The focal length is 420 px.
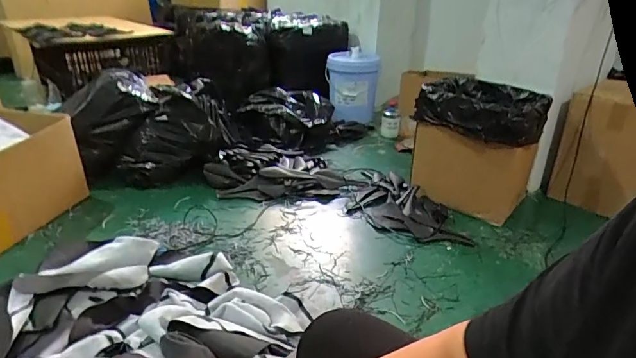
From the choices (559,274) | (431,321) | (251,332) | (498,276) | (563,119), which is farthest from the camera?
(563,119)

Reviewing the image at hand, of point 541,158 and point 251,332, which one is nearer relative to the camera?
point 251,332

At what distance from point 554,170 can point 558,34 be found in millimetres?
503

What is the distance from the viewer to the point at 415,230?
1.45 meters

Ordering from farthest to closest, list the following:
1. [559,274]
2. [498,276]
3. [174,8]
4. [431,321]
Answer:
[174,8]
[498,276]
[431,321]
[559,274]

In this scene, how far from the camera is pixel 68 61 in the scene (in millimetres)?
2068

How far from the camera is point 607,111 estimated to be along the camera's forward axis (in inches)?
60.22

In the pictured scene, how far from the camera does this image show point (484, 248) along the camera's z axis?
54.41 inches

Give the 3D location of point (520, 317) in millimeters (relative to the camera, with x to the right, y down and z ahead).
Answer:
(139, 95, 287)

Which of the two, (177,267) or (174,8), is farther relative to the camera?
(174,8)

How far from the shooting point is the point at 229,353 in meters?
0.84

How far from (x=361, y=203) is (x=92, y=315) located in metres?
0.99

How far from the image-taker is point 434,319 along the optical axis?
3.604ft

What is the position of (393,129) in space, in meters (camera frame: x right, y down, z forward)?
(0.414, -0.267, 2.281)

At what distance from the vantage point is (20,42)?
212.6 cm

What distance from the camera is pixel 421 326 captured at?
1.07 meters

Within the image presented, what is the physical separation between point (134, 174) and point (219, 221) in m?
0.43

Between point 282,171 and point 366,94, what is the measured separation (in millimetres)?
1094

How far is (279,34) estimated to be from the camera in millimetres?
2644

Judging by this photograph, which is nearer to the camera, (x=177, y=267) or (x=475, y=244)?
(x=177, y=267)

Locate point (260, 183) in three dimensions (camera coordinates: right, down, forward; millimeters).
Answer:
(-228, 19, 1661)

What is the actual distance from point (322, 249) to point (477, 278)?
0.48m

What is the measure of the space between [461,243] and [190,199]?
101.1 cm
